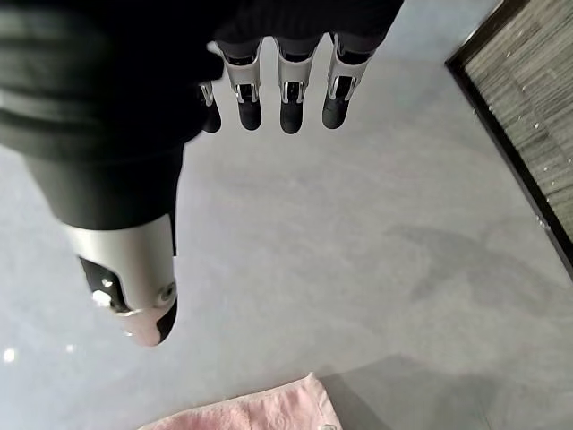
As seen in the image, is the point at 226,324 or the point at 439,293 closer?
the point at 226,324

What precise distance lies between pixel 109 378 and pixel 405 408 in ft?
1.259

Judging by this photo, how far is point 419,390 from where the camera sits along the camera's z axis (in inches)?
15.76

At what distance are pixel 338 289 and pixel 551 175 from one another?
0.569 metres

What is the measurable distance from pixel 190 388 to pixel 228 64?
35.9 cm

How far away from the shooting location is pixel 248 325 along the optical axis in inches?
15.20

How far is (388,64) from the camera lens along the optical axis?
2.077ft

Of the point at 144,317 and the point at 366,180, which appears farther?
the point at 366,180

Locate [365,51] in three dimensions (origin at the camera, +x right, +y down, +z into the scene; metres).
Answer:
(0.035, -0.066, 0.106)

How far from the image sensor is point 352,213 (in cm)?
48.3

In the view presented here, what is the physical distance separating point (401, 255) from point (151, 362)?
15.87 inches

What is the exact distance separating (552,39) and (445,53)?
211 millimetres

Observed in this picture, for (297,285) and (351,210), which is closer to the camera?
(297,285)

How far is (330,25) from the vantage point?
0.074m

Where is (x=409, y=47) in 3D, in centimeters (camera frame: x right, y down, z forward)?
(27.9, -36.9, 57.7)

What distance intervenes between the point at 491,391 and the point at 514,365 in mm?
64

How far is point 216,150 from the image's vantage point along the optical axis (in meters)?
0.476

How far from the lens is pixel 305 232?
454 mm

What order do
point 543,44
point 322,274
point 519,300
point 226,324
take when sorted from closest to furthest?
point 226,324
point 322,274
point 519,300
point 543,44

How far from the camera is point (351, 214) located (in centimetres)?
48.3

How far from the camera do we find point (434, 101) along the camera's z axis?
632mm

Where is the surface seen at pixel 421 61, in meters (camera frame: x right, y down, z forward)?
(0.344, -0.388, 0.656)

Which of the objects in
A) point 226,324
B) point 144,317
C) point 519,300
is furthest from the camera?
point 519,300
